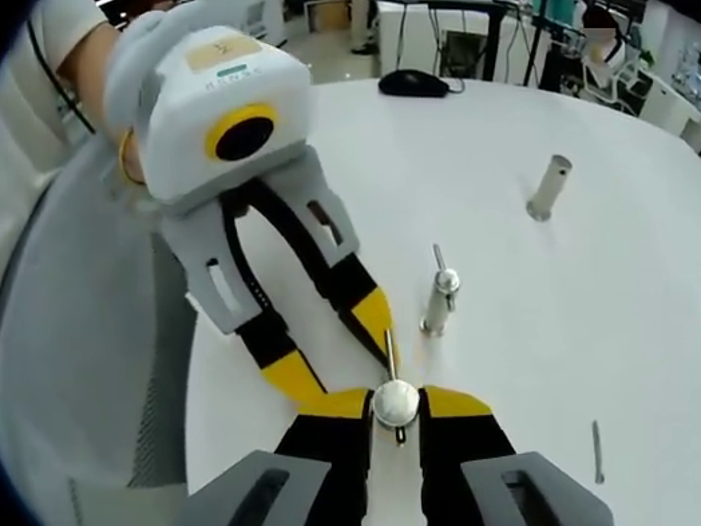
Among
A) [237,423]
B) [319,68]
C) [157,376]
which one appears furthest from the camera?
[319,68]

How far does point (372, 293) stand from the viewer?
143 millimetres

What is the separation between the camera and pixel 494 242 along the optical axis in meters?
0.213

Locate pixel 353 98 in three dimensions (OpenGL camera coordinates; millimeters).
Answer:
(-2, 256, -390)

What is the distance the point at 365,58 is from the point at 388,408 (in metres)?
3.470

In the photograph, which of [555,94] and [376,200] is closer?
[376,200]

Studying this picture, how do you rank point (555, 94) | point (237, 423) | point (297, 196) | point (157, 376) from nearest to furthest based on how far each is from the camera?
point (297, 196), point (237, 423), point (157, 376), point (555, 94)

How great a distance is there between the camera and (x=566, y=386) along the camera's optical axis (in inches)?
5.51

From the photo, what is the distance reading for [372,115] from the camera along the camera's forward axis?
0.350 m

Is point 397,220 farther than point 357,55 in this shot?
No

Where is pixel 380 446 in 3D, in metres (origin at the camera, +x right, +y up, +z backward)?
(0.015, -0.110, -0.144)

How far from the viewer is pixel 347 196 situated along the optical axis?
0.262 metres

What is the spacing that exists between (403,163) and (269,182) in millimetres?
188

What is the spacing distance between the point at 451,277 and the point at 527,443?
0.124 meters

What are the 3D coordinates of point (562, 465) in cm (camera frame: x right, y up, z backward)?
(13.2, -13.5, -11.0)

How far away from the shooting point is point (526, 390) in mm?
146

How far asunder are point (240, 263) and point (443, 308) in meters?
0.104

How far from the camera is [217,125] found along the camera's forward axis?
7.3 centimetres

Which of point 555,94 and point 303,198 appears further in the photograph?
point 555,94

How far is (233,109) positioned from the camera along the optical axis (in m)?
0.072

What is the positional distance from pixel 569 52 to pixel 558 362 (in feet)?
7.769

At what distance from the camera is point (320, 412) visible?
0.285 feet

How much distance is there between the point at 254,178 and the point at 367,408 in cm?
11.2
